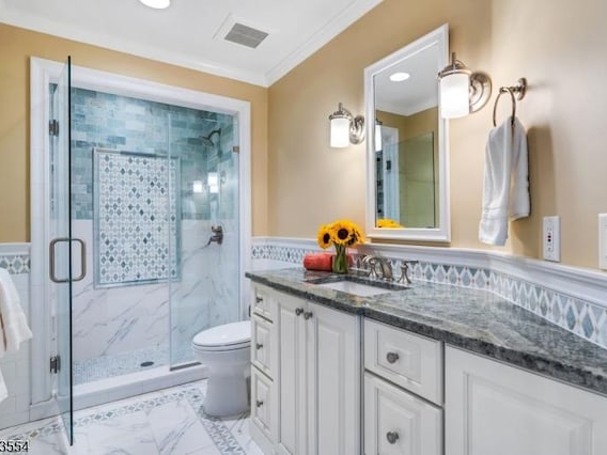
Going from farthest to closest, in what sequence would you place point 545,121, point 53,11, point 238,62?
point 238,62 > point 53,11 > point 545,121

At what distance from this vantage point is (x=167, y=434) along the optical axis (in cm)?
203

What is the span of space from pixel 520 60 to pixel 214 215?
249 centimetres

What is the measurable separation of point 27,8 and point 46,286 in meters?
1.67

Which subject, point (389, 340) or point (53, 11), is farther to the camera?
point (53, 11)

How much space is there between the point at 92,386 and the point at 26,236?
1078mm

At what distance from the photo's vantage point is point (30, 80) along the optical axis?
2.24 meters

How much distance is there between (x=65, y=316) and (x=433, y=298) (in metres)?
2.00

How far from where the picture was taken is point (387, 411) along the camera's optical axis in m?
1.12

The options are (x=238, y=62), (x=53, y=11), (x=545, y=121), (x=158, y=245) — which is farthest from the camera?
(x=158, y=245)

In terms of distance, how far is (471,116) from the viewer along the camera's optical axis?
1467 millimetres

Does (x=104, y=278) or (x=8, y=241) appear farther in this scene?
(x=104, y=278)

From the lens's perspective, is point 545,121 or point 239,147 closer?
point 545,121

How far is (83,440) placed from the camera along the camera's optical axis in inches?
78.2

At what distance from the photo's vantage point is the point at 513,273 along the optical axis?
48.1 inches

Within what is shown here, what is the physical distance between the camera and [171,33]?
2.38m

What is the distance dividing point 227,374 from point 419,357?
5.06 ft

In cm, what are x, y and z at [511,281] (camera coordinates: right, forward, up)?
(74, 124, -19)

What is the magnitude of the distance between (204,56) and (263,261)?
65.6 inches

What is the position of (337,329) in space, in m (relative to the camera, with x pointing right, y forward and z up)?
(0.13, 1.33, -0.38)

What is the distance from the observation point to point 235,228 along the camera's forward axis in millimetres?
3005

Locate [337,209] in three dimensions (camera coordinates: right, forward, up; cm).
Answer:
(22, 227, 11)

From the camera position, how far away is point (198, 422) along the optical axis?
7.05 feet
